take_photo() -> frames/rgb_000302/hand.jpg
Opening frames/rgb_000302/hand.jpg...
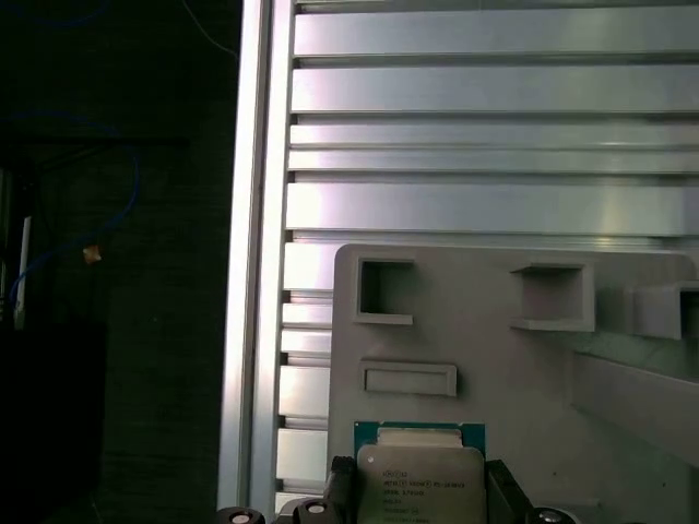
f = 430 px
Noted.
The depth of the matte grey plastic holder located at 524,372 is 10.1 inches.
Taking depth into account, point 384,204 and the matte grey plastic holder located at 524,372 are 5.3 inches apart.
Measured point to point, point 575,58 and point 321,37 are 6.6 inches apart.
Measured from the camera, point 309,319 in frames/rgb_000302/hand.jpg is 11.0 inches away.
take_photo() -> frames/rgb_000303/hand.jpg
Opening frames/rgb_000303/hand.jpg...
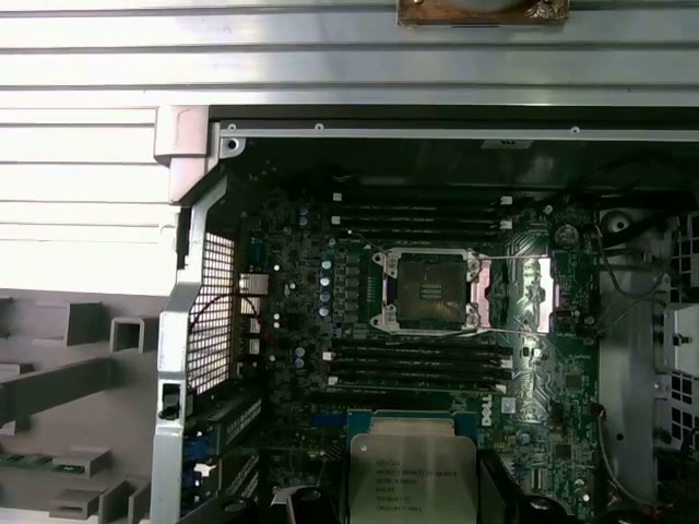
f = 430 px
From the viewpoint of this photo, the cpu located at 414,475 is 5.3 inches away.
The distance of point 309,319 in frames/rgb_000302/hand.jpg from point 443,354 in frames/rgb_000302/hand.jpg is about 3.4 inches.
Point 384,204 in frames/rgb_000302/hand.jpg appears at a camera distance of 11.0 inches.
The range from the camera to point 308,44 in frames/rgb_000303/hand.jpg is 16.4 inches.
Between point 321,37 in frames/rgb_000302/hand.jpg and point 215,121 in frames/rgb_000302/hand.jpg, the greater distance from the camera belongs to point 215,121 in frames/rgb_000302/hand.jpg.
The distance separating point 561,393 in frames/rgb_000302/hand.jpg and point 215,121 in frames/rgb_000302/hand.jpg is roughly 44.7 inches.
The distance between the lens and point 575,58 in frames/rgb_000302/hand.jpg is 11.0 inches.
